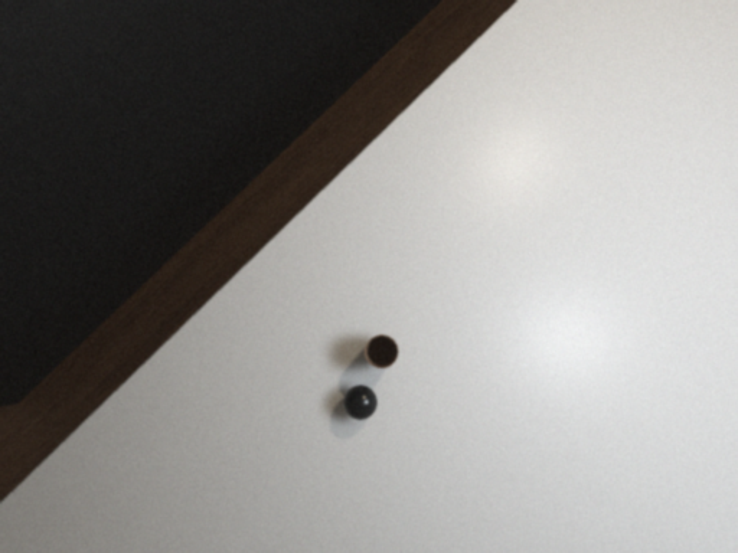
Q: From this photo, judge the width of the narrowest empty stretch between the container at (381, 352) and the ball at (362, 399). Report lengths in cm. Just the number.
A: 2.5
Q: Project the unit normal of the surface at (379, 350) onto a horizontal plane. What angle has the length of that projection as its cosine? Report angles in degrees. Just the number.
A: 90
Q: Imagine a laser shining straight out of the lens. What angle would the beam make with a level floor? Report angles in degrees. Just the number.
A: 82
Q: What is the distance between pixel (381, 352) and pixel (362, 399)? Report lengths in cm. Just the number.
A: 6.7
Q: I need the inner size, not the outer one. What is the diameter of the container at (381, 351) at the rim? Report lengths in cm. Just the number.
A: 3.5
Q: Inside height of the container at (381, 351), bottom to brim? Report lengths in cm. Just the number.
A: 4.6
